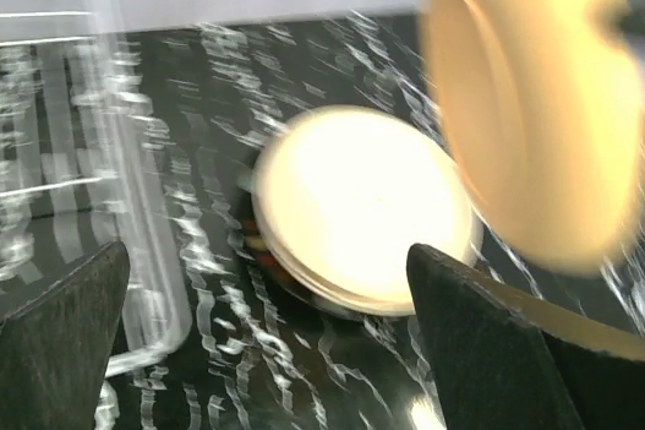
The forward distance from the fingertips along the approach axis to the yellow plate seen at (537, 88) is 7.0 centimetres.
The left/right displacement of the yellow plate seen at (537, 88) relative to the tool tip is 10.3 centimetres right.
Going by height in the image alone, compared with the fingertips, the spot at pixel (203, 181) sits higher.
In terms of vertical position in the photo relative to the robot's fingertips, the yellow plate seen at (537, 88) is further up.
